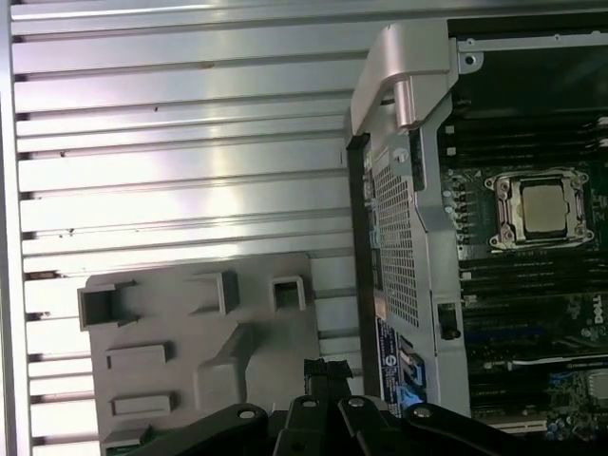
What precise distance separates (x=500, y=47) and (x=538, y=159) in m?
0.190

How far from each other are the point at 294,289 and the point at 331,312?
1.79 inches

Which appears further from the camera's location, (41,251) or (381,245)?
(41,251)

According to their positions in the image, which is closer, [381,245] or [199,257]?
[381,245]

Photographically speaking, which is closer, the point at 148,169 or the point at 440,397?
the point at 440,397

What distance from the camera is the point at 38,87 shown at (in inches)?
14.65

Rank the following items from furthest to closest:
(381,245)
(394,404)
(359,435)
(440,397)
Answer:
(394,404), (381,245), (440,397), (359,435)

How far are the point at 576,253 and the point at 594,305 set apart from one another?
0.054 metres

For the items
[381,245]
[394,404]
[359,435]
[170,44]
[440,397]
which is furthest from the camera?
[170,44]

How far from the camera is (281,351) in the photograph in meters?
0.361

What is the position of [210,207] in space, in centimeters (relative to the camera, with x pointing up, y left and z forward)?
(2.6, 9.1, 37.2)

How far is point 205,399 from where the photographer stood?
0.222 m

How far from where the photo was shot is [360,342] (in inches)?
14.02

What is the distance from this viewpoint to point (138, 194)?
0.371m

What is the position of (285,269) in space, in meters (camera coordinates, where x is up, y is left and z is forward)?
(-0.034, 0.016, 0.364)

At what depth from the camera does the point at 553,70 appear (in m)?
0.257

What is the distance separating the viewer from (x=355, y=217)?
13.99 inches

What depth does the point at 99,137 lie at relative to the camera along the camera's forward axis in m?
0.372

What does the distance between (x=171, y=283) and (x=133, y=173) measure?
0.381 ft

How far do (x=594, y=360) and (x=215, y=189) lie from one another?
351 mm

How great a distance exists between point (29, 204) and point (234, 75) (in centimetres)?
23.9

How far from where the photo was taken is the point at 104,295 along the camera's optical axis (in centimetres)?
35.2

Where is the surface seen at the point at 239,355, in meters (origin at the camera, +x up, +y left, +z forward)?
(-0.083, 0.042, 0.255)
